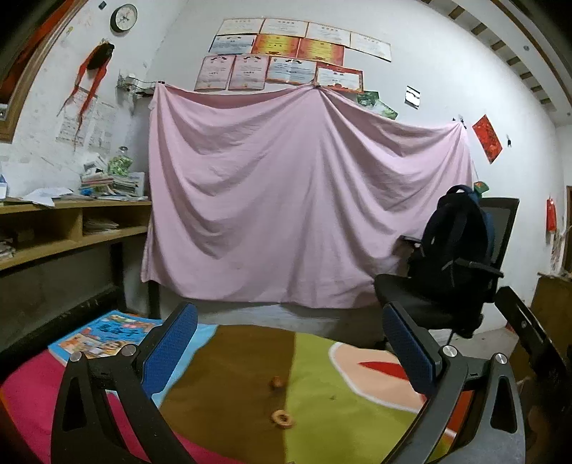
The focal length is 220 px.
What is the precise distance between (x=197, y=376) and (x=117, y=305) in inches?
49.23

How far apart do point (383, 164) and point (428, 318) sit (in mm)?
777

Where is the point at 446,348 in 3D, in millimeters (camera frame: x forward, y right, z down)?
(61, 62, 42)

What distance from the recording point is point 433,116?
998 mm

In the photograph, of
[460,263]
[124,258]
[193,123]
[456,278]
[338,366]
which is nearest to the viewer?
[338,366]

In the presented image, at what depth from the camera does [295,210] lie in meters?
1.050

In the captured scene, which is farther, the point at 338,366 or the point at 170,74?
the point at 170,74

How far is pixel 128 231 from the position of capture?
80.2 centimetres

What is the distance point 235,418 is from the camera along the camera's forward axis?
18.5 cm

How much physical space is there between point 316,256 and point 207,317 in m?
0.699

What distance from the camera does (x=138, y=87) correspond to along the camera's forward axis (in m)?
0.828

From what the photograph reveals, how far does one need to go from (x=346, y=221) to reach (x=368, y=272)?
294 millimetres

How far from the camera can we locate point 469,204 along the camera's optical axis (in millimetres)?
570

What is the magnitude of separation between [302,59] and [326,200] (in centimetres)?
85.7

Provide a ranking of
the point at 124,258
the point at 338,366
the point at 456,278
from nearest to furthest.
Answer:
the point at 338,366, the point at 456,278, the point at 124,258

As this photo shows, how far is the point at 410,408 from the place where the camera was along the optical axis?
202mm

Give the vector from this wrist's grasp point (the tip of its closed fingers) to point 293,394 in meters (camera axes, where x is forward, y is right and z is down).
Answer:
(0.113, 0.009, 0.174)

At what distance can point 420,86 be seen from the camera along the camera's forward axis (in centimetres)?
96.5

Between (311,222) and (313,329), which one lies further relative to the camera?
(313,329)

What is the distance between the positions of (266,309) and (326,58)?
150.0 cm

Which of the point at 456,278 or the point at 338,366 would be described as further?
the point at 456,278

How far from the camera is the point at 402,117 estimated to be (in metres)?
1.001

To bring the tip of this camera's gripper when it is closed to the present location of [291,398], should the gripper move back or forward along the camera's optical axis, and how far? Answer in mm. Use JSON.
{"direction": "forward", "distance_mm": 106}

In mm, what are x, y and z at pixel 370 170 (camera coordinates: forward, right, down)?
(1024, 424, -362)

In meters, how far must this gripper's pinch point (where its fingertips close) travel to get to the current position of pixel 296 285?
0.992

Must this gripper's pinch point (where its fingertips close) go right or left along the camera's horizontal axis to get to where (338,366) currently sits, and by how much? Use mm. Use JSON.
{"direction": "right", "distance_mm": 82}

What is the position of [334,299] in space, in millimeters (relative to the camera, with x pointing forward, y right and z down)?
(1100, 248, 305)
